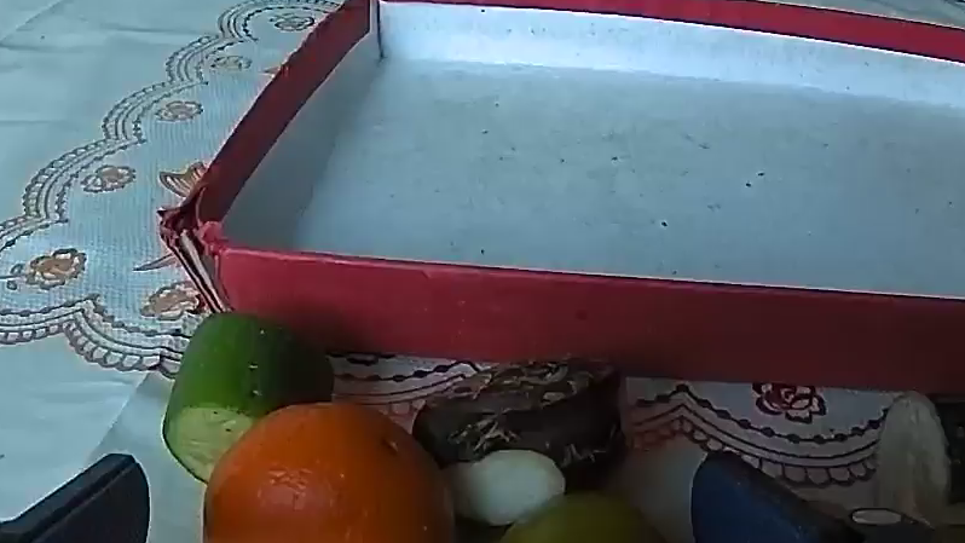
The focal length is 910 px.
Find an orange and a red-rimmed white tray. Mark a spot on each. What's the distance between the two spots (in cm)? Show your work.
Orange: pixel (327, 514), depth ≈ 13.7 cm
Red-rimmed white tray: pixel (657, 182), depth ≈ 28.8 cm
Difference across the image ≈ 11.1 cm
Depth difference = 28.8 - 13.7 = 15.1 cm
Distance = √(difference across the image² + depth difference²) = √(11.1² + 15.1²) = 18.7 cm
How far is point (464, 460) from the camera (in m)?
0.160
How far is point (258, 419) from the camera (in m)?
0.167
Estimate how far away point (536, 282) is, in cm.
19.3
